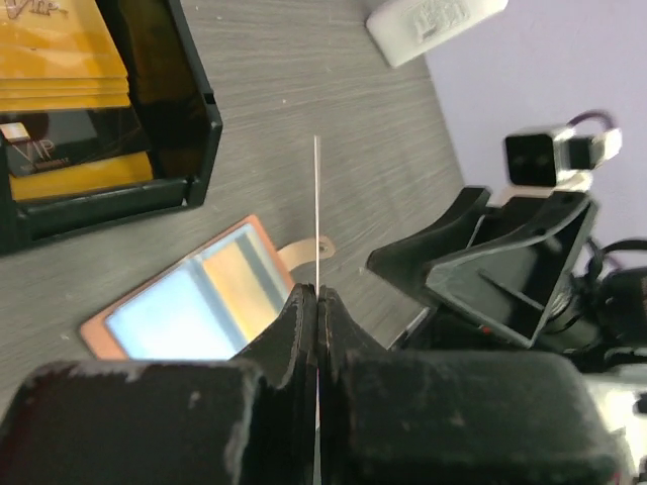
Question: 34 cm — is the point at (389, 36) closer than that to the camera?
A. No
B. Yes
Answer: A

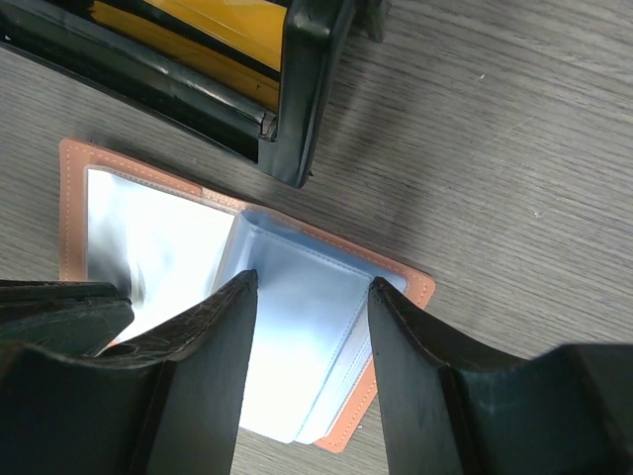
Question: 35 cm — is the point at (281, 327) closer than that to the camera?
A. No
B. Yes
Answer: B

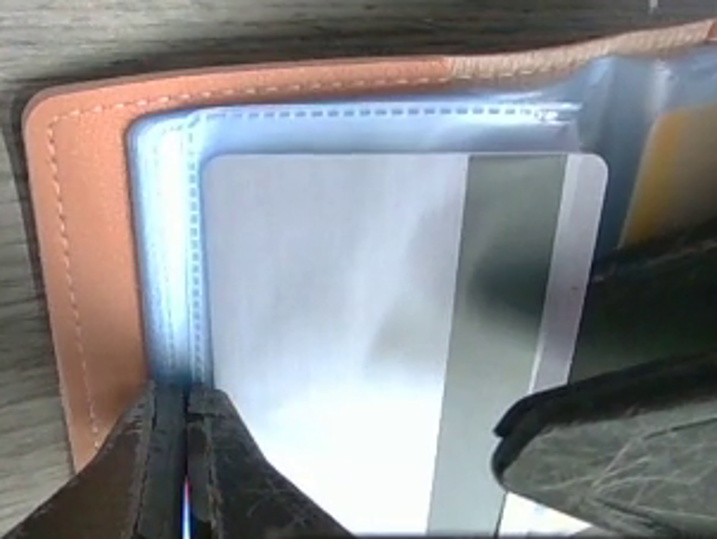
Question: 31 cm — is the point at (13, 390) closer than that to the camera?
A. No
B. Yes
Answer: B

